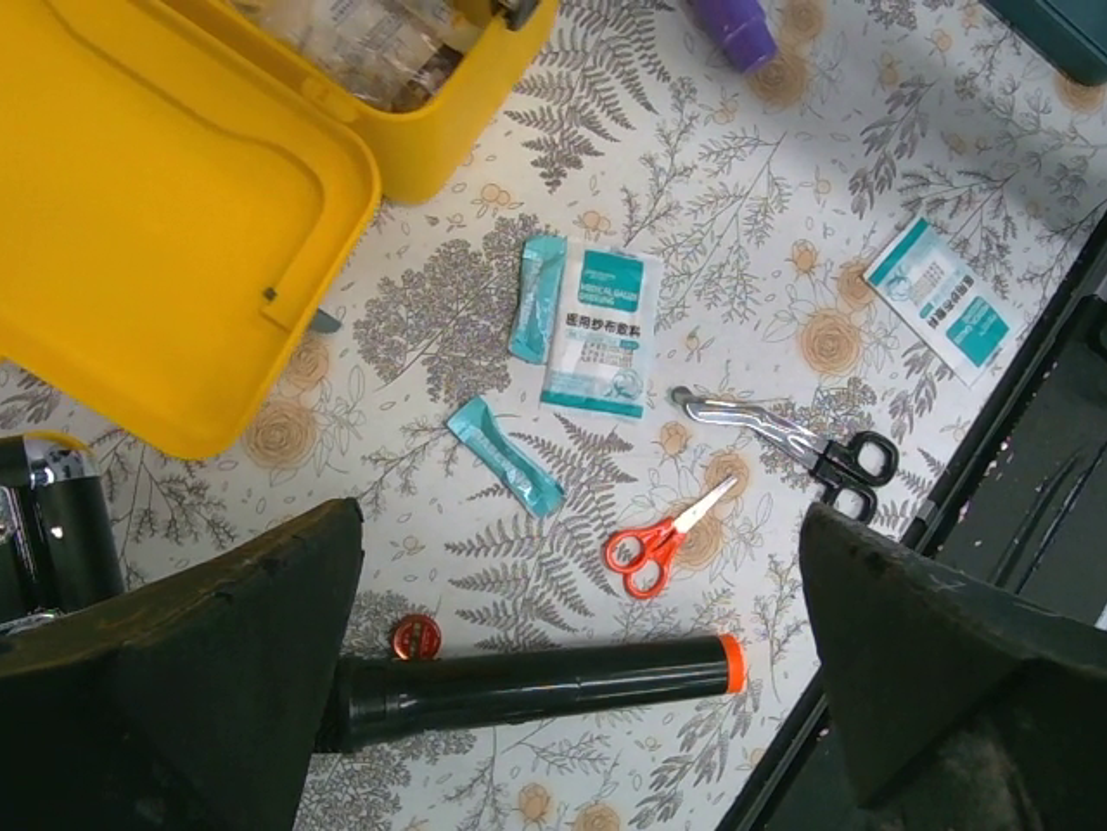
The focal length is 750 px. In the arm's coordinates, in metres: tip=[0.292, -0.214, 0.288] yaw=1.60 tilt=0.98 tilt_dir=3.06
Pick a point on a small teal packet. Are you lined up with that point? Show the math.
Small teal packet: at (512, 466)
Spot straight below the gripper: (498, 502)
Error right in the picture ≈ 0.008 m
Error up in the picture ≈ 0.021 m
Picture right, in the arm's axes = (cos(yaw), sin(yaw)) = (cos(1.60), sin(1.60)) = (-0.029, 1.000)
Picture up, in the arm's axes = (-sin(yaw), cos(yaw)) = (-1.000, -0.029)
Move = error right · picture right + error up · picture up = 0.008 · (-0.029, 1.000) + 0.021 · (-1.000, -0.029) = (-0.021, 0.007) m
Goal = tip + move = (0.292, -0.214) + (-0.021, 0.007) = (0.271, -0.207) m
Length of the move = √((-0.021)² + 0.007²) = 0.022 m
Lined up (within 0.02 m)? 0.022 ≥ 0.02, so no
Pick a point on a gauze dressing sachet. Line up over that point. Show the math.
Gauze dressing sachet: at (604, 341)
Spot straight below the gripper: (498, 502)
Error right in the picture ≈ 0.059 m
Error up in the picture ≈ 0.093 m
Picture right, in the arm's axes = (cos(yaw), sin(yaw)) = (cos(1.60), sin(1.60)) = (-0.029, 1.000)
Picture up, in the arm's axes = (-sin(yaw), cos(yaw)) = (-1.000, -0.029)
Move = error right · picture right + error up · picture up = 0.059 · (-0.029, 1.000) + 0.093 · (-1.000, -0.029) = (-0.095, 0.056) m
Goal = tip + move = (0.292, -0.214) + (-0.095, 0.056) = (0.197, -0.158) m
Length of the move = √((-0.095)² + 0.056²) = 0.110 m
Lined up before the move (within 0.02 m)? 0.110 ≥ 0.02, so no
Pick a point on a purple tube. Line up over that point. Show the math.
Purple tube: at (746, 56)
Spot straight below the gripper: (498, 502)
Error right in the picture ≈ 0.139 m
Error up in the picture ≈ 0.263 m
Picture right, in the arm's axes = (cos(yaw), sin(yaw)) = (cos(1.60), sin(1.60)) = (-0.029, 1.000)
Picture up, in the arm's axes = (-sin(yaw), cos(yaw)) = (-1.000, -0.029)
Move = error right · picture right + error up · picture up = 0.139 · (-0.029, 1.000) + 0.263 · (-1.000, -0.029) = (-0.267, 0.131) m
Goal = tip + move = (0.292, -0.214) + (-0.267, 0.131) = (0.025, -0.083) m
Length of the move = √((-0.267)² + 0.131²) = 0.297 m
Lined up before the move (within 0.02 m)? 0.297 ≥ 0.02, so no
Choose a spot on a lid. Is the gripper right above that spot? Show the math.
Lid: at (115, 199)
Spot straight below the gripper: (498, 502)
Error right in the picture ≈ -0.176 m
Error up in the picture ≈ 0.133 m
Picture right, in the arm's axes = (cos(yaw), sin(yaw)) = (cos(1.60), sin(1.60)) = (-0.029, 1.000)
Picture up, in the arm's axes = (-sin(yaw), cos(yaw)) = (-1.000, -0.029)
Move = error right · picture right + error up · picture up = -0.176 · (-0.029, 1.000) + 0.133 · (-1.000, -0.029) = (-0.128, -0.180) m
Goal = tip + move = (0.292, -0.214) + (-0.128, -0.180) = (0.164, -0.394) m
Length of the move = √((-0.128)² + (-0.180)²) = 0.221 m
Lined up (within 0.02 m)? 0.221 ≥ 0.02, so no
